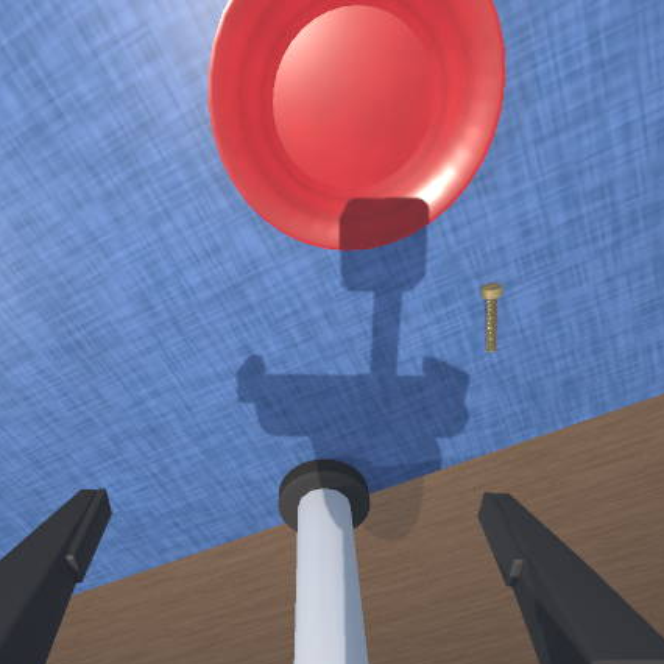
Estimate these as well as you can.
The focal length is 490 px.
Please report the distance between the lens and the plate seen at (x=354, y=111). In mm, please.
Roughly 323 mm.
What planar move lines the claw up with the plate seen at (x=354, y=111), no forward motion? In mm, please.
Right: 37 mm, up: 86 mm.
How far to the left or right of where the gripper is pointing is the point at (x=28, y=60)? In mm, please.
Left: 171 mm.
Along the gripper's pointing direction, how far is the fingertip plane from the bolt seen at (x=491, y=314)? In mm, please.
Roughly 257 mm.
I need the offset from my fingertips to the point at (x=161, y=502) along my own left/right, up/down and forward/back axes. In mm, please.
Left: 140 mm, down: 270 mm, forward: 270 mm.
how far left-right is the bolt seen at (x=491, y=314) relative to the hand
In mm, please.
Right: 152 mm.
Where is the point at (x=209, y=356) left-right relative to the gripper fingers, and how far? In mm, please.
Left: 75 mm.
